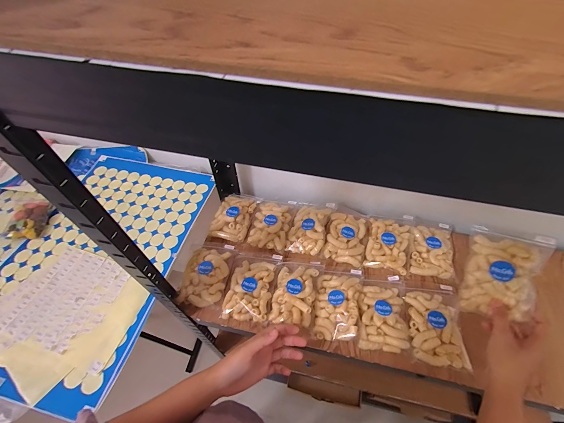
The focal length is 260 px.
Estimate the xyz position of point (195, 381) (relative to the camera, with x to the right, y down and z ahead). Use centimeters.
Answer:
(-11.3, 22.3, 34.8)

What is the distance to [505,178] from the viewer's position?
118 millimetres

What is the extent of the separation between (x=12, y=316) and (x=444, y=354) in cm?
71.7

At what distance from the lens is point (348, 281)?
0.500 m

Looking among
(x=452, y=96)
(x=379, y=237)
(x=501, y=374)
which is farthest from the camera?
(x=379, y=237)

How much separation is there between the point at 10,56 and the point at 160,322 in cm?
121.0

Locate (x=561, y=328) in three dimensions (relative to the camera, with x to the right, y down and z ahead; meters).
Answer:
(0.509, 0.214, 0.482)

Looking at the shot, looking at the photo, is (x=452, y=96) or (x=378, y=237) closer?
(x=452, y=96)

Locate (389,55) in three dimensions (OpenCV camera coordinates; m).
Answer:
(0.042, -0.061, 0.104)

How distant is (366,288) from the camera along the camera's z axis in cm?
49.9

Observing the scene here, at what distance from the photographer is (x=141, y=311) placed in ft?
1.467

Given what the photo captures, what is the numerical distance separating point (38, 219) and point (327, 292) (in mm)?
625

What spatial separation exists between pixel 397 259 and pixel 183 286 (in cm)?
41.7

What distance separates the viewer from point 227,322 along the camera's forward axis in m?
0.475

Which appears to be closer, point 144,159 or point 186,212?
point 186,212

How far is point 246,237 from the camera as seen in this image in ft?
1.870

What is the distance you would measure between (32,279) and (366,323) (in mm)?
611

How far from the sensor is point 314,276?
1.693 feet

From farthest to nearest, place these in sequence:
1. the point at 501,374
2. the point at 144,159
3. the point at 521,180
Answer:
1. the point at 144,159
2. the point at 501,374
3. the point at 521,180

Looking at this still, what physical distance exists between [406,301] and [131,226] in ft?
1.890

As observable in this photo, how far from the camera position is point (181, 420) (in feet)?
1.112

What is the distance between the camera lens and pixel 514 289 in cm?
37.2

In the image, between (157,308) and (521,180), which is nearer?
(521,180)
